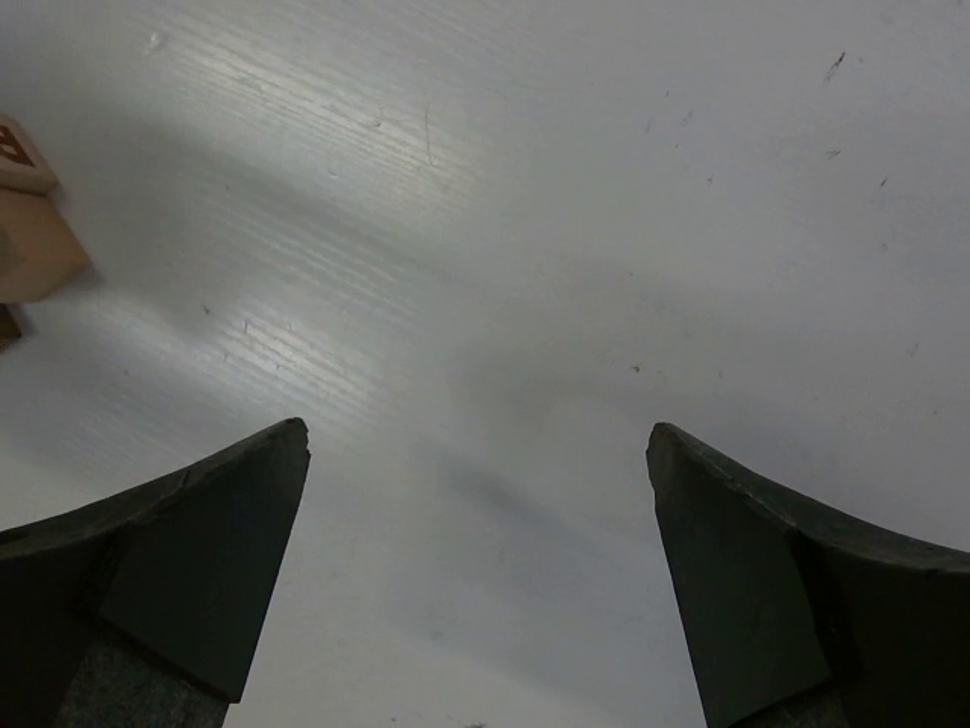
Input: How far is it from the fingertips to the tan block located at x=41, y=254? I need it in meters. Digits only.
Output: 0.173
